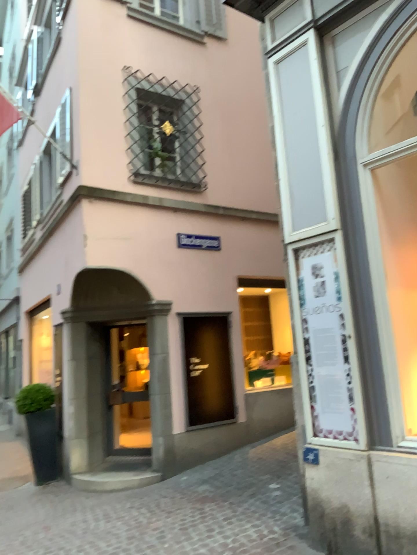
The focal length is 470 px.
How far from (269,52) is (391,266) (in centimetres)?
224

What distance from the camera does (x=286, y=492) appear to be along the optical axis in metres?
4.65

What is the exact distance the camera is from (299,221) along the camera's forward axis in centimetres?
381

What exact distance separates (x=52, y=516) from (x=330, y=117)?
184 inches

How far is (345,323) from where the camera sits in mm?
3430

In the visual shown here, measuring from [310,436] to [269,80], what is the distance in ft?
10.1

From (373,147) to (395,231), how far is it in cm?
71

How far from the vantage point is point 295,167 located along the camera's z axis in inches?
152

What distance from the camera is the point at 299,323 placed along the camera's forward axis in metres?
3.76

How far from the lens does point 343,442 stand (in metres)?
3.38

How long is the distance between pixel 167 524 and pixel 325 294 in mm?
2515

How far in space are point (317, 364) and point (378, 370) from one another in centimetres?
49

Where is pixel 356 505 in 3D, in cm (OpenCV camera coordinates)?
(103, 162, 322)

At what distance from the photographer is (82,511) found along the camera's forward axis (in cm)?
483

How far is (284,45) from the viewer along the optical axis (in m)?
4.03

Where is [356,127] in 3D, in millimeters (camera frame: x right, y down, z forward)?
(1127, -1091, 3535)

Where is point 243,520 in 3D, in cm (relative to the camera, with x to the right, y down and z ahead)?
(31, 219, 409)

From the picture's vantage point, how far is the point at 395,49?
11.2ft
